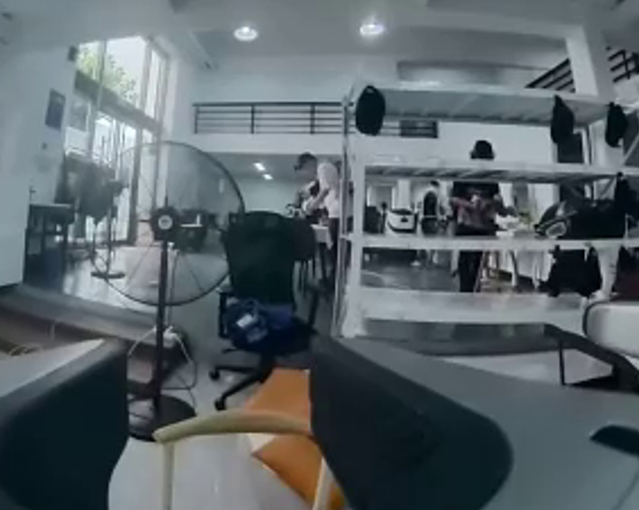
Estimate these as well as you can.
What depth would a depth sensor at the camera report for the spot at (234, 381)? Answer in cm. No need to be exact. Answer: It's about 232 cm away.
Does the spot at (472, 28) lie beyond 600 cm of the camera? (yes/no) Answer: no
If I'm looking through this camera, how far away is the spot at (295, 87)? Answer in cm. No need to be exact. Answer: 696 cm from the camera.
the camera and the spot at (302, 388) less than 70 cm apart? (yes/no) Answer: no
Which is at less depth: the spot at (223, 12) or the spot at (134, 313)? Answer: Pretty sure it's the spot at (223, 12).
